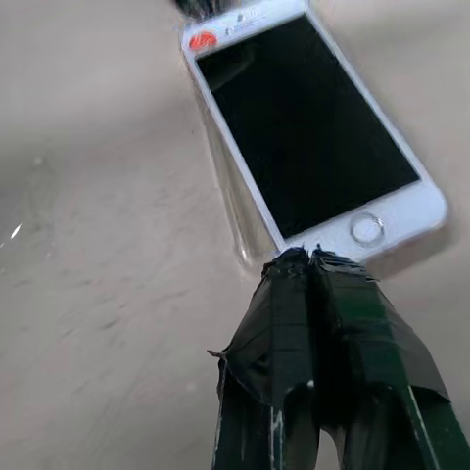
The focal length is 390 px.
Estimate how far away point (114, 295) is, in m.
0.140
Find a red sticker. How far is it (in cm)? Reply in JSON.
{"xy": [206, 39], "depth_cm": 16.7}
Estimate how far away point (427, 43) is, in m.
0.163
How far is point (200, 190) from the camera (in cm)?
15.1
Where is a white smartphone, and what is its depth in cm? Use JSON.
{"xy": [336, 180], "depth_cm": 13.8}
